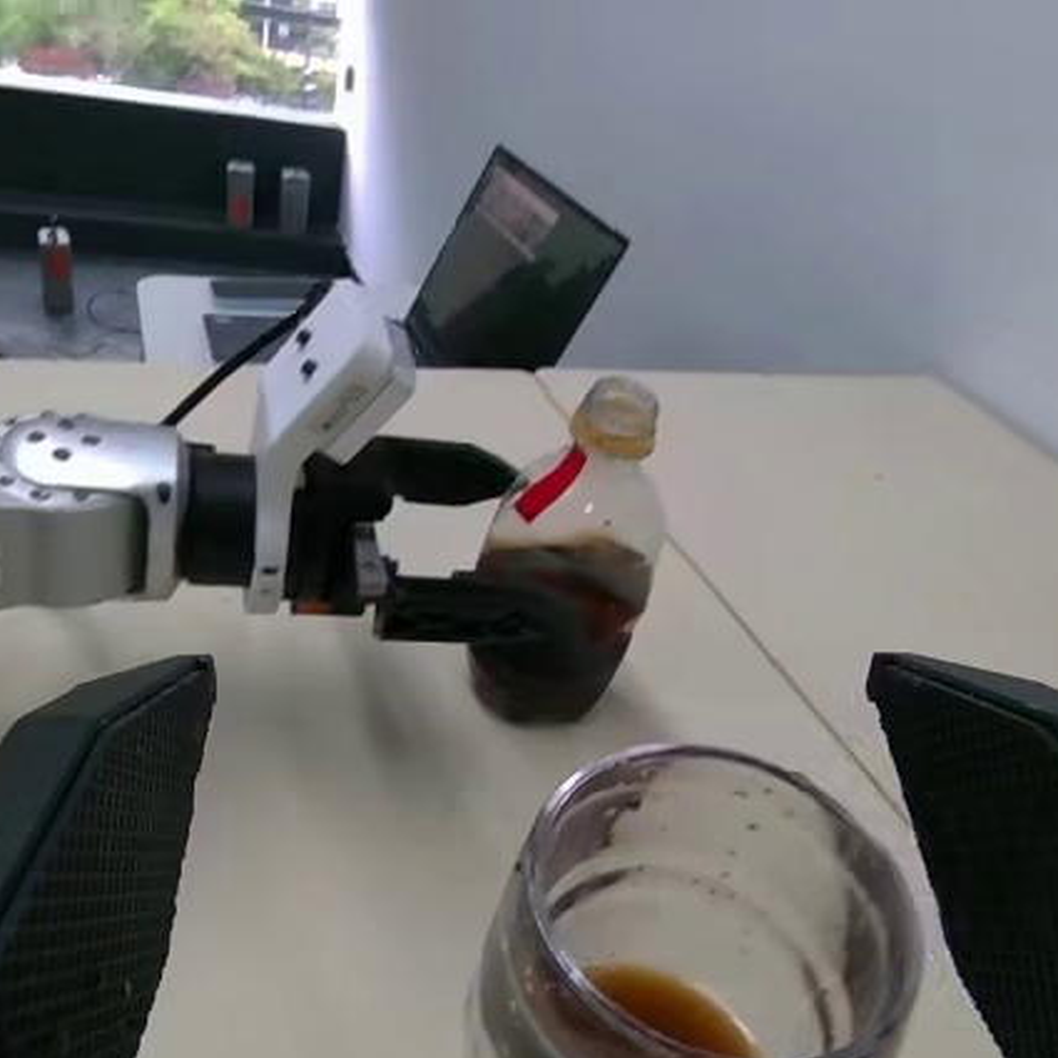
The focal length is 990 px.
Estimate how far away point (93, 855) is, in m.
0.070
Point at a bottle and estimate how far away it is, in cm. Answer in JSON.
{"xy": [581, 529], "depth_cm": 36.9}
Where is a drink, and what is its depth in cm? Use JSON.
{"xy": [558, 678], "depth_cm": 39.9}
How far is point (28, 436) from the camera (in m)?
0.321
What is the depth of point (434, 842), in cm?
35.5
